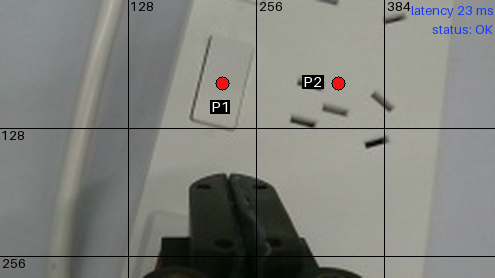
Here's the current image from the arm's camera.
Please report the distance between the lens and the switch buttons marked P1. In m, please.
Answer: 0.14m
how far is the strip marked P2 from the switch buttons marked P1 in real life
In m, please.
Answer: 0.04m
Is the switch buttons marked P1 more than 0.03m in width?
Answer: no
